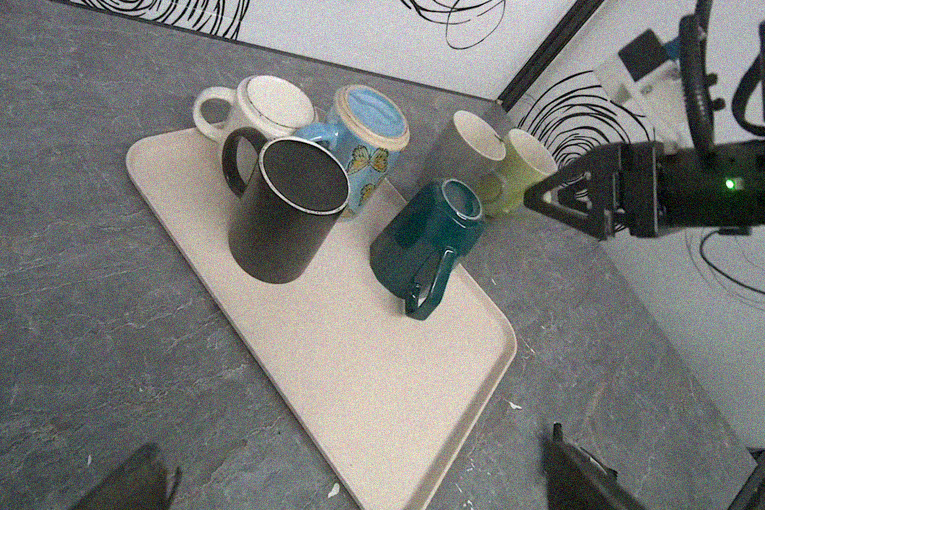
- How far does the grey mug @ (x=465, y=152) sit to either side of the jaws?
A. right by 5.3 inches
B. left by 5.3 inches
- A
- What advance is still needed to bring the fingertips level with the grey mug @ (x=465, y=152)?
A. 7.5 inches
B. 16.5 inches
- B
